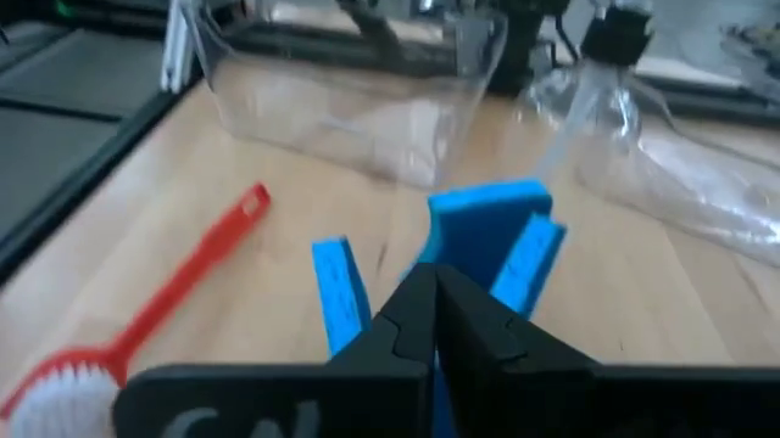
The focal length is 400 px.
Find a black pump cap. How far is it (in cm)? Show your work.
Pixel: (616, 41)
Opposite edges: (587, 29), (647, 42)
Apparent size = √((647 - 587)² + (42 - 29)²) = 61 px
Actual size ≈ 3.3 cm
Distance from the camera = focal length × actual size / apparent size = 400 × 3.3 / 61 = 21.6 cm
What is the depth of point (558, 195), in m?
0.370
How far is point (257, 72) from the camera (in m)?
0.329
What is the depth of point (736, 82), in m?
0.549
